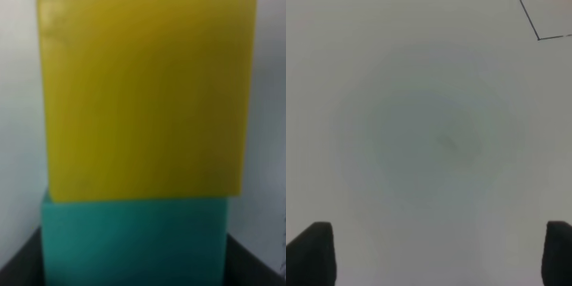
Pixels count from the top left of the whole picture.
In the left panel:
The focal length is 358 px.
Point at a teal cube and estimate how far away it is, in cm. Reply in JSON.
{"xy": [133, 241], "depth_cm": 8.7}
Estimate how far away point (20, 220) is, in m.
0.119
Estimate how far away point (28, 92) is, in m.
0.108
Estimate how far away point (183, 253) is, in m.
0.088
